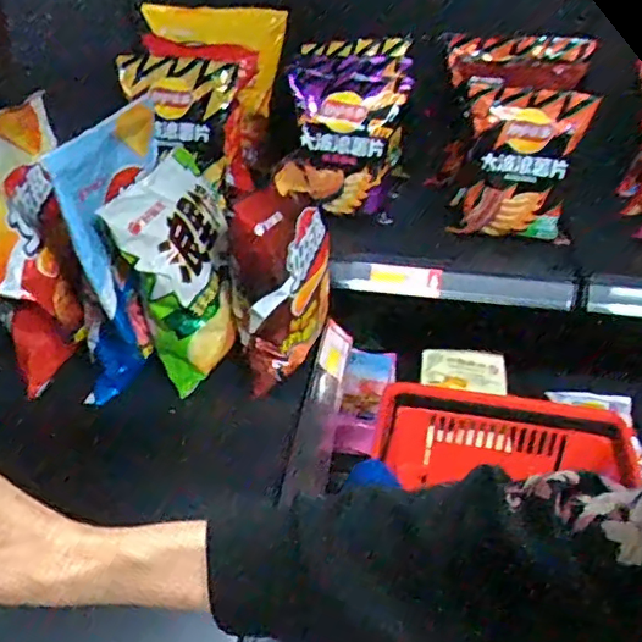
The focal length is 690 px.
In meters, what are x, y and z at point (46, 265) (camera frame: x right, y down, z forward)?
(-0.272, -0.055, 0.680)

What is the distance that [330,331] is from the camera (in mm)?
819

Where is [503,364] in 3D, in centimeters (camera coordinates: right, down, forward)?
(29.8, 7.1, 112.0)

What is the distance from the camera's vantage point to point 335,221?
0.978 meters

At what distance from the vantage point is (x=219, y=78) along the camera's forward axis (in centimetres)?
92.5

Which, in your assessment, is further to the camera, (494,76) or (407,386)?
(494,76)

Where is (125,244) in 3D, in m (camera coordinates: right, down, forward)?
(-0.179, -0.070, 0.628)

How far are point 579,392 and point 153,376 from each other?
71.7 centimetres

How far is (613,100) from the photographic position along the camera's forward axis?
35.99 inches

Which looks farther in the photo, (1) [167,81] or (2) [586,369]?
(2) [586,369]

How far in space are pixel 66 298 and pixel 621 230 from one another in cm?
76.2

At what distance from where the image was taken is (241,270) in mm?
710

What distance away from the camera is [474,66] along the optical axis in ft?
3.452

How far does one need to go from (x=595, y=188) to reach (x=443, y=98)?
24.9cm

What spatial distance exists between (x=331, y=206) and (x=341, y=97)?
0.147 meters

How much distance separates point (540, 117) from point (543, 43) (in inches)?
8.77

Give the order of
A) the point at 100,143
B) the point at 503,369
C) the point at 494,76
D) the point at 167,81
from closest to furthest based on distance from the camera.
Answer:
1. the point at 100,143
2. the point at 167,81
3. the point at 494,76
4. the point at 503,369

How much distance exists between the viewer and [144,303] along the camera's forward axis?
68.6cm

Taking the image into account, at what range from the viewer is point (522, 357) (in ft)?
3.629

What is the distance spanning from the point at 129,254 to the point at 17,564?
346 mm

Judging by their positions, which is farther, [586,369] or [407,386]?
[586,369]

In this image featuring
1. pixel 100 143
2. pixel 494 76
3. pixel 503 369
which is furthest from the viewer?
pixel 503 369

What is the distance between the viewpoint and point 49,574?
344 millimetres
